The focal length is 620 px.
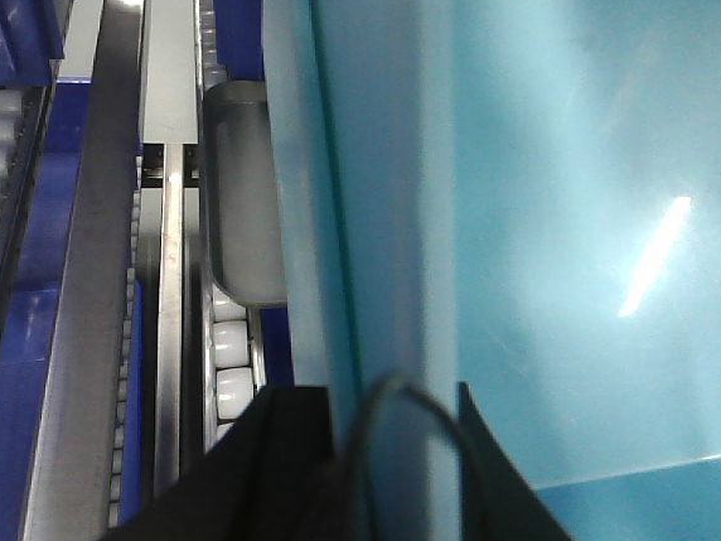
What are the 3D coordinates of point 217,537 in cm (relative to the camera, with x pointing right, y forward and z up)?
(-1.5, 6.9, -2.9)

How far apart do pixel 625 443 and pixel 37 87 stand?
0.526m

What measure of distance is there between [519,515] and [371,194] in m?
0.046

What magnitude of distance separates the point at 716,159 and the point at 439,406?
0.183m

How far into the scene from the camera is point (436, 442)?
0.284ft

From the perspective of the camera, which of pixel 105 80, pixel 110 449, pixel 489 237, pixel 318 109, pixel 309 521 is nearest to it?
pixel 309 521

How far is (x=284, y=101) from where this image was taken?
0.134m

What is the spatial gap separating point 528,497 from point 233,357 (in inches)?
14.23

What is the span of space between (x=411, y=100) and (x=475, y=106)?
0.146 metres

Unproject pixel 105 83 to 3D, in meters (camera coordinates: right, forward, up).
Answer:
(-0.201, 0.485, 0.147)

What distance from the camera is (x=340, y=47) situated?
0.344 feet

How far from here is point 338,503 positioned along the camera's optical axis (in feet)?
0.257

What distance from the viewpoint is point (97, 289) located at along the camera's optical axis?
38.0 centimetres

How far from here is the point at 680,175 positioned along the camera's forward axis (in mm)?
222

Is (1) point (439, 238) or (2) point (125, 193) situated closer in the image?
(1) point (439, 238)

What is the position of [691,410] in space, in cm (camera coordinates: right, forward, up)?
(11.6, 22.5, -4.9)

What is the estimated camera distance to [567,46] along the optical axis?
8.65 inches

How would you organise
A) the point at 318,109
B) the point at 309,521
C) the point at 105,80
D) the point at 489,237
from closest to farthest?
1. the point at 309,521
2. the point at 318,109
3. the point at 489,237
4. the point at 105,80

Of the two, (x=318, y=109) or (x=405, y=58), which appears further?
(x=318, y=109)

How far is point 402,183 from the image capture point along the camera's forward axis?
8.0cm

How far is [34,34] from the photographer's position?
1.563 ft

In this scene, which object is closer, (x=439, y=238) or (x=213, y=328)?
(x=439, y=238)

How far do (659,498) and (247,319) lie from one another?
0.285 m
